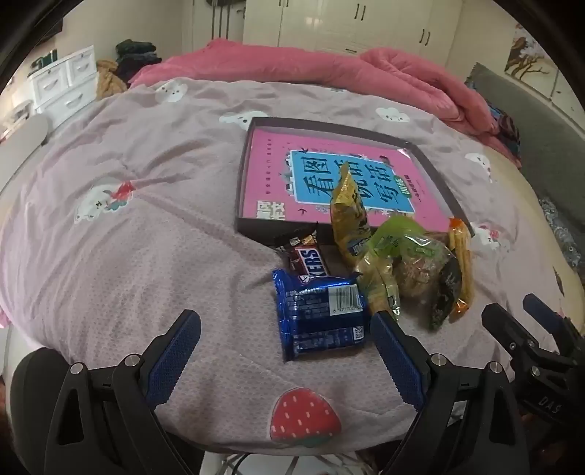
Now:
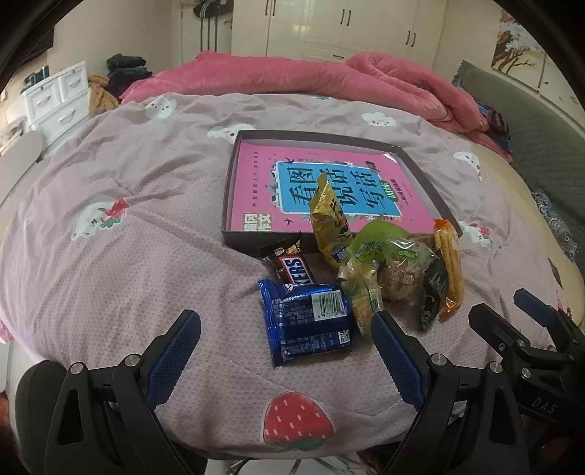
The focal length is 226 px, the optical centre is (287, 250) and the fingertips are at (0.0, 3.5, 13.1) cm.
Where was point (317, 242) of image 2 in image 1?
[333, 234]
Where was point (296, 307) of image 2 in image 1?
[311, 300]
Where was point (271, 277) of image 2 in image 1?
[285, 267]
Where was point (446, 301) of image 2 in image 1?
[457, 301]
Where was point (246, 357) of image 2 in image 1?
[256, 351]
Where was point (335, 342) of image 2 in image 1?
[349, 338]
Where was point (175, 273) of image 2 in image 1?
[183, 259]
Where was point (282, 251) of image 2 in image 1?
[298, 241]
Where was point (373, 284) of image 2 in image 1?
[391, 280]
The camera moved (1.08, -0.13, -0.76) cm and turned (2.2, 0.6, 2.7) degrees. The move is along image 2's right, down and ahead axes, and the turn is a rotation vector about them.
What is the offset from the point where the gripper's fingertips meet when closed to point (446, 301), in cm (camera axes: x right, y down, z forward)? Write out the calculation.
Match in image 1: (457, 301)
Lens distortion: too large to triangulate
Depth ≈ 18.6 cm
Right of the camera ≈ 16.2 cm
Down from the camera ≈ 5.3 cm
From the fingertips = (right, down, depth) − fingertips = (16.2, 5.3, 18.6) − (0.0, 3.5, 13.1) = (16.2, 1.8, 5.5) cm
Between the fingers? no
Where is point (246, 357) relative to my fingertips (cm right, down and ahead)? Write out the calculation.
Match in image 1: (256, 351)
Lens distortion: too large to triangulate
Depth ≈ 16.3 cm
Right of the camera ≈ -3.3 cm
Down from the camera ≈ 8.5 cm
From the fingertips = (right, down, depth) − fingertips = (-3.3, 8.5, 16.3) − (0.0, 3.5, 13.1) = (-3.3, 5.0, 3.2) cm
Between the fingers? no
